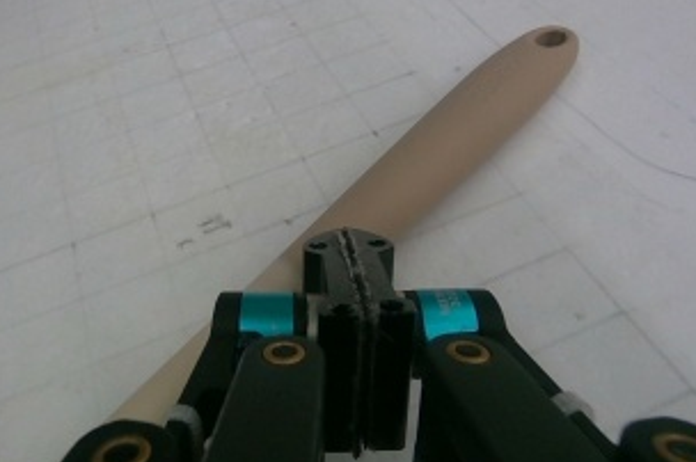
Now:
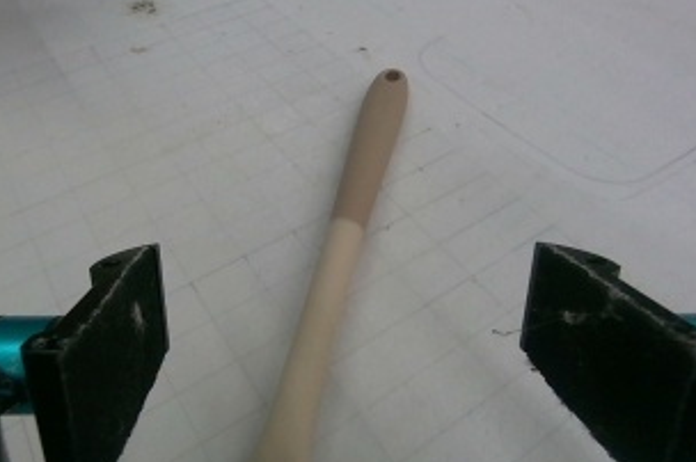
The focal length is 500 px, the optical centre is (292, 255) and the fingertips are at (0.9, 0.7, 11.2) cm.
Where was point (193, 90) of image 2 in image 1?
[116, 8]
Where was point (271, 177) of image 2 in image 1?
[159, 130]
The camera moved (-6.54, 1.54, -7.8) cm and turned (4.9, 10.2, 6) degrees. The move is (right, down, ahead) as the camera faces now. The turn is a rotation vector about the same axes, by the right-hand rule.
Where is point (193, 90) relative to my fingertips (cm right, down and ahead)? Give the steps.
In image 1: (116, 8)
Lens distortion: small
With the camera's turn undone = (116, 8) rotated by (-4.9, -10.2, -6) degrees = (-8, 66)
Parallax in x = -8 - 193 = -201 px
Pixels from centre = -8 - 292 = -300 px
Depth = (focal length · move right - pixels from centre · move ahead) / parallax = (500 · (-6.54) - (-300) · (-7.8)) / (-201) = (-3270 - 2340) / (-201) = -5610 / (-201) = 27.9 cm
Right of the camera = (x - centre x) · depth / focal length = (193 - 292) · 27.9 / 500 = -5.5 cm
Down from the camera = (y - centre y) · depth / focal length = (90 - 255) · 27.9 / 500 = -9.2 cm
Offset = (right, down, depth) - fingertips = (-5.5, -9.2, 27.9) - (0.9, 0.7, 11.2) = (-6.4, -9.9, 16.7) cm
Would the fingertips close on that exact spot? no
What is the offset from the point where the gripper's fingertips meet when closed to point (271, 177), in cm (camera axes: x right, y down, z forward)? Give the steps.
In image 1: (159, 130)
Lens distortion: small
With the camera's turn undone = (159, 130) rotated by (-4.9, -10.2, -6) degrees = (50, 188)
Parallax in x = 50 - 271 = -221 px
Pixels from centre = 50 - 292 = -242 px
Depth = (focal length · move right - pixels from centre · move ahead) / parallax = (500 · (-6.54) - (-242) · (-7.8)) / (-221) = (-3270 - 1887.6) / (-221) = -5157.6 / (-221) = 23.3 cm
Right of the camera = (x - centre x) · depth / focal length = (271 - 292) · 23.3 / 500 = -1.0 cm
Down from the camera = (y - centre y) · depth / focal length = (177 - 255) · 23.3 / 500 = -3.6 cm
Offset = (right, down, depth) - fingertips = (-1.0, -3.6, 23.3) - (0.9, 0.7, 11.2) = (-1.9, -4.3, 12.1) cm
Would the fingertips close on that exact spot? no
